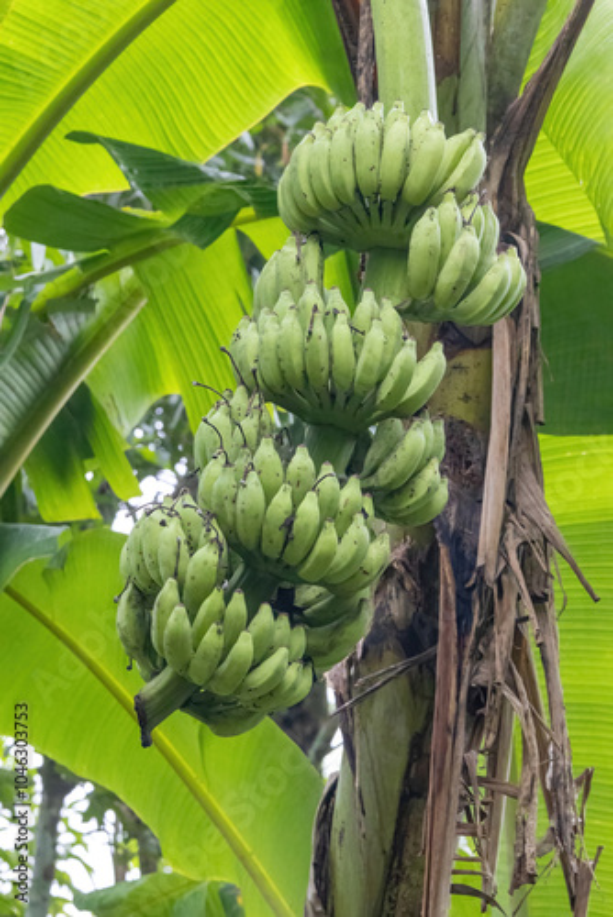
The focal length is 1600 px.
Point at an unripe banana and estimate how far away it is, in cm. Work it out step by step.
Pixel: (395, 153)
Edges: (390, 198), (399, 103)
Apparent size = √((399 - 390)² + (198 - 103)²) = 95 px
Physical size ≈ 11.1 cm
Depth = focal length × physical size / apparent size = 1600 × 11.1 / 95 = 186.9 cm
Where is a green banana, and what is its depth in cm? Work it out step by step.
Pixel: (424, 255)
Edges: (419, 298), (430, 208)
Apparent size = √((430 - 419)² + (298 - 208)²) = 91 px
Physical size ≈ 10.4 cm
Depth = focal length × physical size / apparent size = 1600 × 10.4 / 91 = 182.9 cm
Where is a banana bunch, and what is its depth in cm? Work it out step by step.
Pixel: (336, 360)
Edges: (232, 340), (439, 380)
Apparent size = √((439 - 232)² + (380 - 340)²) = 211 px
Physical size ≈ 23.8 cm
Depth = focal length × physical size / apparent size = 1600 × 23.8 / 211 = 180.5 cm
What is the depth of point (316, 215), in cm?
192.2
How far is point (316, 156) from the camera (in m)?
1.896
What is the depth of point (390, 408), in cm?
182.4
